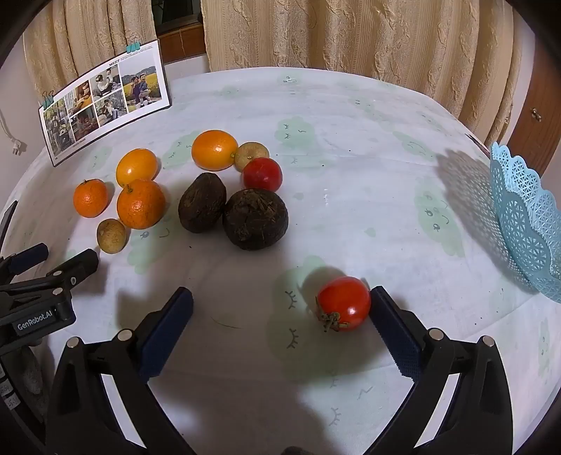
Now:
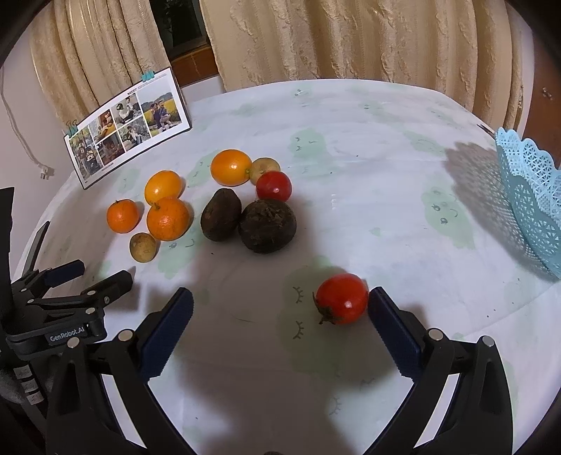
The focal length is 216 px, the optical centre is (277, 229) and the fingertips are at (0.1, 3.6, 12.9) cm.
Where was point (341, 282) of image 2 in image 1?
[344, 286]
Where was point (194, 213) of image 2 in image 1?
[170, 198]
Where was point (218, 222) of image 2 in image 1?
[200, 211]
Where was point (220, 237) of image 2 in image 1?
[200, 228]
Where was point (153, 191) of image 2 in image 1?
[125, 172]
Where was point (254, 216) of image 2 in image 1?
[243, 207]
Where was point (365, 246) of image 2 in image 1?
[359, 248]
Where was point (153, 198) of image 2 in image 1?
[125, 179]
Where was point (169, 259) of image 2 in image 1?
[141, 250]
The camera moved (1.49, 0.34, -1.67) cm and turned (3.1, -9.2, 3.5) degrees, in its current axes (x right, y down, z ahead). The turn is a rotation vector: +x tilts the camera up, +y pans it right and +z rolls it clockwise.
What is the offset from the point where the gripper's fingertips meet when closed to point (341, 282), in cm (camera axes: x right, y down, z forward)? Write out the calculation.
Match in image 1: (344, 286)
Lens distortion: small
With the camera's turn undone = (344, 286) rotated by (-3.1, 9.2, -3.5) degrees = (390, 297)
Disparity in x = 390 − 341 = 49 px
Pixels from centre = 390 − 277 = 113 px
Depth = (focal length × move right − pixels from centre × move ahead) ÷ disparity = (216 × 1.49 − 113 × (-1.67)) ÷ 49 = (321.84 − (-188.71)) ÷ 49 = 510.55 ÷ 49 = 10.4 cm
Right of the camera ≈ 3.2 cm
Down from the camera ≈ 2.7 cm
Offset = (right, down, depth) − fingertips = (3.2, 2.7, 10.4) − (0.1, 3.6, 12.9) = (3.1, -0.9, -2.5) cm
Between the fingers? maybe
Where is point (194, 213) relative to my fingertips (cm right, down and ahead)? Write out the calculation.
Match in image 1: (170, 198)
Lens distortion: too large to triangulate
Estimated depth ≈ 19.4 cm
Right of the camera ≈ -8.0 cm
Down from the camera ≈ -1.5 cm
Offset = (right, down, depth) − fingertips = (-8.0, -1.5, 19.4) − (0.1, 3.6, 12.9) = (-8.1, -5.1, 6.5) cm
Between the fingers? no
